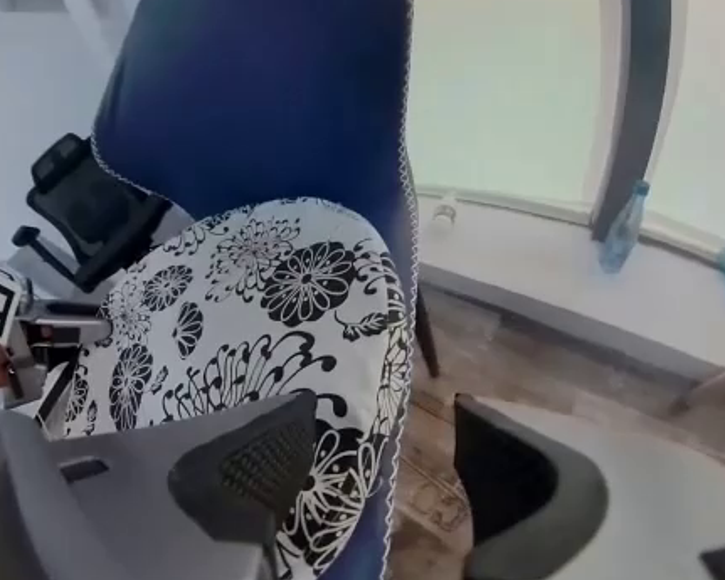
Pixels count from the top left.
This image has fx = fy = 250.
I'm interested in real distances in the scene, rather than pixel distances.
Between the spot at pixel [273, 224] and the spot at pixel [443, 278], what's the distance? ~16.8 inches
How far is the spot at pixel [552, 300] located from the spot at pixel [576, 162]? ~14.9 inches
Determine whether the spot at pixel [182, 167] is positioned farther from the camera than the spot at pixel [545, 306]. no
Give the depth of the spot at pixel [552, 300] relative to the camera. ~16.6 inches
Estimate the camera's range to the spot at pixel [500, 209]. ~25.8 inches
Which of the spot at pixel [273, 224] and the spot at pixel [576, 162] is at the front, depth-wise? the spot at pixel [273, 224]
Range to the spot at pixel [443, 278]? ~22.8 inches
